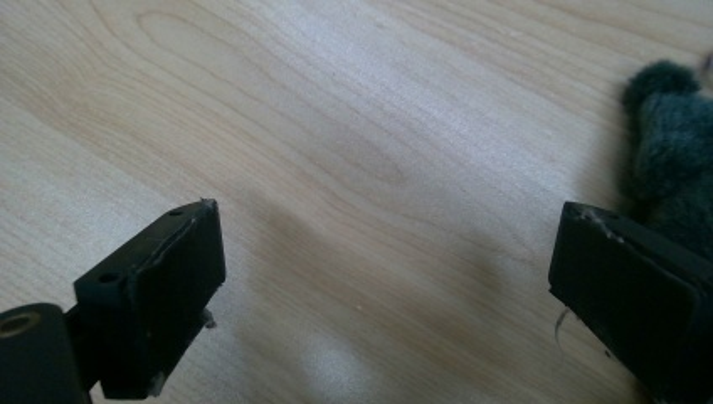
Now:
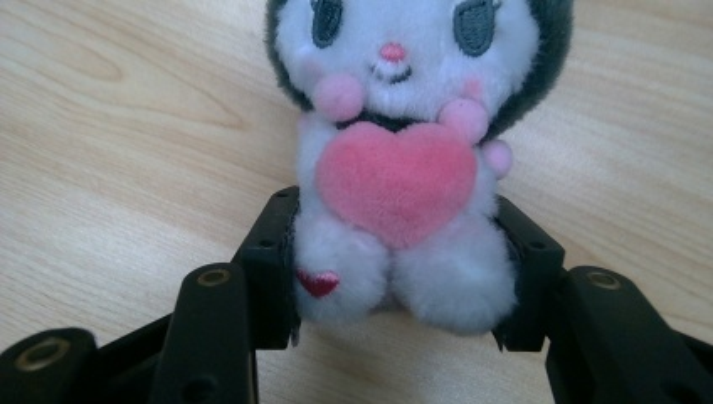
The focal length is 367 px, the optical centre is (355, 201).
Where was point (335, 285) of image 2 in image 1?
out of view
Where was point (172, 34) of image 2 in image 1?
[463, 141]
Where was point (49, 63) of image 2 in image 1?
[322, 149]
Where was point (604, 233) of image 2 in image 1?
out of view
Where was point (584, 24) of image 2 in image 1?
out of view
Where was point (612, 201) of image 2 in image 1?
out of view
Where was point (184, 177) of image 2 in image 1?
[460, 312]
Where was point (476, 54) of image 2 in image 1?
out of view
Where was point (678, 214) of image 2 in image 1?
out of view
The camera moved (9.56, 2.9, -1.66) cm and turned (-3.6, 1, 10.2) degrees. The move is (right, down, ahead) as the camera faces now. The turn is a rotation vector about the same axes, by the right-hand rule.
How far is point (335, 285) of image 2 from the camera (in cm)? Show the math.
In image 1: out of view, so can't triangulate
Estimated depth: about 7.0 cm
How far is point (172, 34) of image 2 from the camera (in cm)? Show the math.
In image 1: (463, 141)
Lens distortion: small
With the camera's turn undone = (463, 141) rotated by (3.6, -1, -10.2) degrees = (443, 100)
Shift in x = 443 - 172 = 271 px
Pixels from centre = 443 - 355 = 88 px
Depth = (focal length * move right - pixels from centre * move ahead) / shift = (367 * 9.56 - 88 * (-1.66)) / 271 = (3508.52 - (-146.08)) / 271 = 3654.6 / 271 = 13.5 cm
